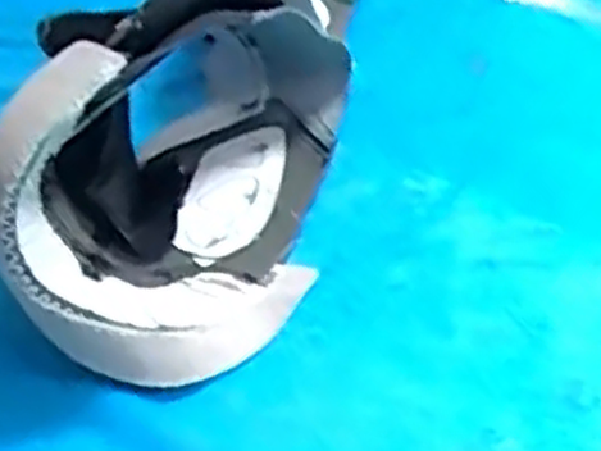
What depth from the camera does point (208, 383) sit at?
0.488 meters

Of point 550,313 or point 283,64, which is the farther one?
point 283,64

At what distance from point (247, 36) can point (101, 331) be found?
251mm

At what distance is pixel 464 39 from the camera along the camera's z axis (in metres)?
0.807

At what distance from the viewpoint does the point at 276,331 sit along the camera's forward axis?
519 millimetres

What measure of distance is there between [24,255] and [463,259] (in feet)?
0.762

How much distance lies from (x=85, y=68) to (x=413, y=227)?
205 millimetres

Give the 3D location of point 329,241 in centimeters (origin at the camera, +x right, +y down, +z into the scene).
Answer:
(1.7, 0.9, 58.4)

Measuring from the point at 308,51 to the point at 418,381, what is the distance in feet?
0.845

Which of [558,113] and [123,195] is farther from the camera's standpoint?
[558,113]

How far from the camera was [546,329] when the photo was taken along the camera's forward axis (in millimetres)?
516

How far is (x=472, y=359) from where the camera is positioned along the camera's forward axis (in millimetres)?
495

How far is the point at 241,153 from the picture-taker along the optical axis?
63.3 cm

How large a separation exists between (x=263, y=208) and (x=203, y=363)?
0.133 meters

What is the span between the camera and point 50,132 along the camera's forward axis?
47.4 centimetres

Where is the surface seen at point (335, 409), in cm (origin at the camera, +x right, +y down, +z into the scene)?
(1.6, 8.4, 46.4)

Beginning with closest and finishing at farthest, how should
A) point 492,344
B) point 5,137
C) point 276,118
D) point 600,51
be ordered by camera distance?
point 5,137 → point 492,344 → point 276,118 → point 600,51

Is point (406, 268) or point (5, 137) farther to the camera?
point (406, 268)

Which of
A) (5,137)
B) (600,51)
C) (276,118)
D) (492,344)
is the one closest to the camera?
(5,137)

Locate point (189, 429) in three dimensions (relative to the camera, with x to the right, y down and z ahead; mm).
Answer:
(-50, 93, 462)

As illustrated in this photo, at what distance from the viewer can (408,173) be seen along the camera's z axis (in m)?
0.626

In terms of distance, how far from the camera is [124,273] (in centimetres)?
52.0

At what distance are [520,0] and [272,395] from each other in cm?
53.0
